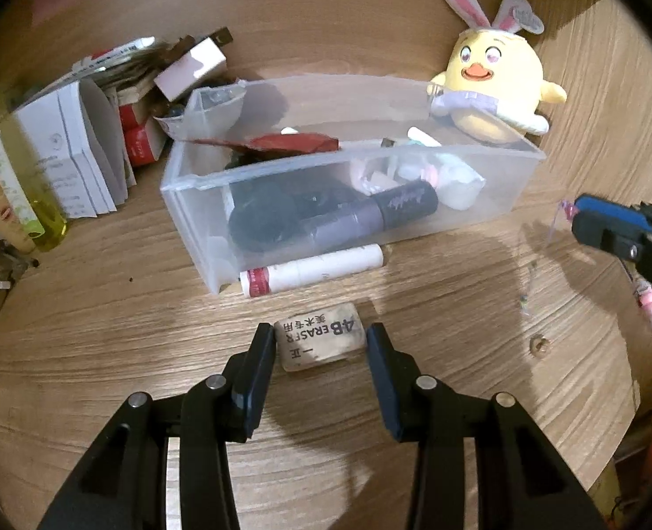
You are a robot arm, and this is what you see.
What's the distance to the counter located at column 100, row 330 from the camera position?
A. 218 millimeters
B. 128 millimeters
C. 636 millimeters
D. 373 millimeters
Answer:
B
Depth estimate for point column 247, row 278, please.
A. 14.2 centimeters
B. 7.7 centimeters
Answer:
A
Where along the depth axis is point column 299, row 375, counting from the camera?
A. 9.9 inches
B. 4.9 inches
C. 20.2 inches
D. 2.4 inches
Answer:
B
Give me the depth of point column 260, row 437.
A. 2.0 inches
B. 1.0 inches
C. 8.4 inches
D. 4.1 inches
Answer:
D
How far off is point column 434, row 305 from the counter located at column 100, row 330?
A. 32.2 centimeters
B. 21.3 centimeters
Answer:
B
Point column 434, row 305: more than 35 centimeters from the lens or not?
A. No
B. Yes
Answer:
A
